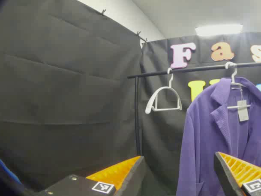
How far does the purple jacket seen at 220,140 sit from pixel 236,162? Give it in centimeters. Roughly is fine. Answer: 34 cm
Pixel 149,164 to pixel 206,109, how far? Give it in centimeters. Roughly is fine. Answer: 111 cm
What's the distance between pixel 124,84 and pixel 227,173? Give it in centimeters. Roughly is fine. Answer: 132 cm
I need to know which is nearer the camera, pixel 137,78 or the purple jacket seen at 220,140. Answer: the purple jacket seen at 220,140
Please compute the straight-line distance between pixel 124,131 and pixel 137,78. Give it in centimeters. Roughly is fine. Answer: 74 cm
